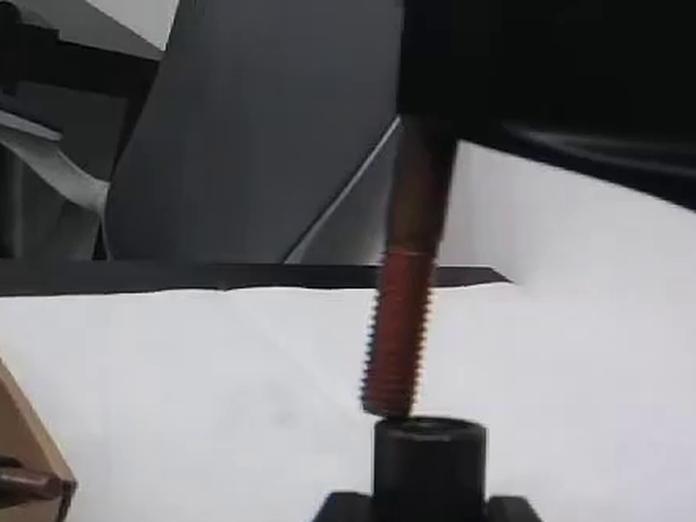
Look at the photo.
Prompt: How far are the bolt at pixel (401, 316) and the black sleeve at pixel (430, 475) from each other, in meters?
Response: 0.024 meters

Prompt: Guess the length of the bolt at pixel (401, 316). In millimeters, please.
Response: 42 millimeters

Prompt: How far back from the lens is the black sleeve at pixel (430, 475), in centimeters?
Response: 10.7 centimeters

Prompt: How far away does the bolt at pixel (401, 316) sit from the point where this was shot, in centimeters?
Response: 11.6 centimeters

